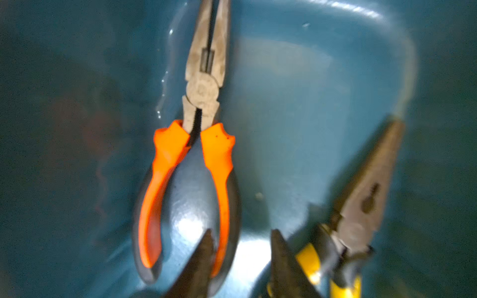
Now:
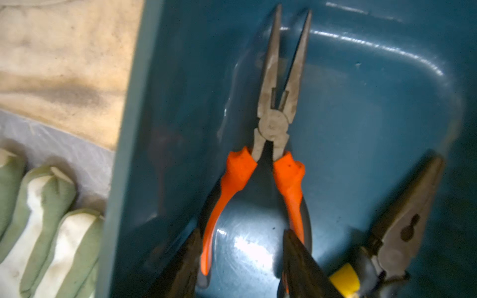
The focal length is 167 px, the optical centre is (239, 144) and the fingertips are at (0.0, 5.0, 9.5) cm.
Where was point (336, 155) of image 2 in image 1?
[290, 127]
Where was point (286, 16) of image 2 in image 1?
out of view
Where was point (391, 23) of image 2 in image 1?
out of view
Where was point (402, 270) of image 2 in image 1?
[364, 244]
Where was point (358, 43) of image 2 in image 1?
[305, 2]
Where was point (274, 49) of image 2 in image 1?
[206, 3]
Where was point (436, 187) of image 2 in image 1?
[396, 152]
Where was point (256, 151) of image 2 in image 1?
[187, 121]
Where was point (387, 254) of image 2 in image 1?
[348, 229]
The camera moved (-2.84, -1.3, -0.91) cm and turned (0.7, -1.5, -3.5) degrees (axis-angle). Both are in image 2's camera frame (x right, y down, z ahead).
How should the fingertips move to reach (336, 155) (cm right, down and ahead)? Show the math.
In image 1: (290, 127)
Lens distortion: small
With the camera's turn undone = (290, 127) rotated by (-0.7, 1.5, 3.5) degrees = (296, 132)
Parallax in x = 296 - 336 = -40 px
Pixels from centre = 296 - 239 = 57 px
Depth = (focal length · move right - pixels from centre · move ahead) / parallax = (167 · (-2.84) - 57 · (-0.91)) / (-40) = (-474.28 - (-51.87)) / (-40) = -422.41 / (-40) = 10.6 cm
Right of the camera = (x - centre x) · depth / focal length = (336 - 239) · 10.6 / 167 = 6.2 cm
Down from the camera = (y - centre y) · depth / focal length = (155 - 144) · 10.6 / 167 = 0.7 cm
From the fingertips = (right, down, depth) - fingertips = (6.2, 0.7, 10.6) - (0.0, 5.0, 9.5) = (6.2, -4.3, 1.1) cm
Would closing now pinch that exact spot? no
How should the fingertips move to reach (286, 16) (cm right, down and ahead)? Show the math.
In image 1: out of view, so can't triangulate
Depth ≈ 9.4 cm
Right of the camera ≈ 2.7 cm
Down from the camera ≈ -6.8 cm
From the fingertips = (right, down, depth) - fingertips = (2.7, -6.8, 9.4) - (0.0, 5.0, 9.5) = (2.7, -11.8, -0.1) cm
Would closing now pinch that exact spot? no
